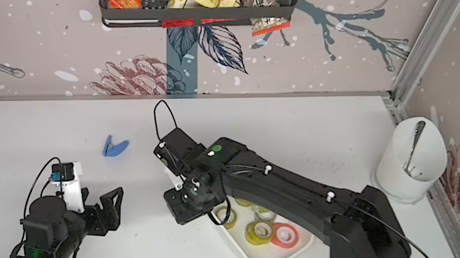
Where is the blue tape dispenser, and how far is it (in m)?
(111, 151), 1.089 m
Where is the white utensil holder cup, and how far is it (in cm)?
(412, 162), 97.8 cm
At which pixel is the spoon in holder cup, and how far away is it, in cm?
(412, 170), 103.7 cm
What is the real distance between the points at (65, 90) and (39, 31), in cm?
19.3
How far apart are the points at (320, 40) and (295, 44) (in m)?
0.066
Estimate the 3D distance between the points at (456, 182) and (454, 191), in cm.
2.5
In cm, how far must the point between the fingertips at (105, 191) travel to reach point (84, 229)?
12.2
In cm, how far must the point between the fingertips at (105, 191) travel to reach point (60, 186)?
13.9
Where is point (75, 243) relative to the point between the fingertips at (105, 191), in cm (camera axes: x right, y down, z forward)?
-3.5, 7.0, -12.9
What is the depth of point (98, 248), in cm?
94.6
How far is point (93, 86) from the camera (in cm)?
124.5
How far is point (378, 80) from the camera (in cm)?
123.8
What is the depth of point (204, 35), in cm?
115.1
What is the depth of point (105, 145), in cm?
110.1
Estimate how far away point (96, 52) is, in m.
1.179
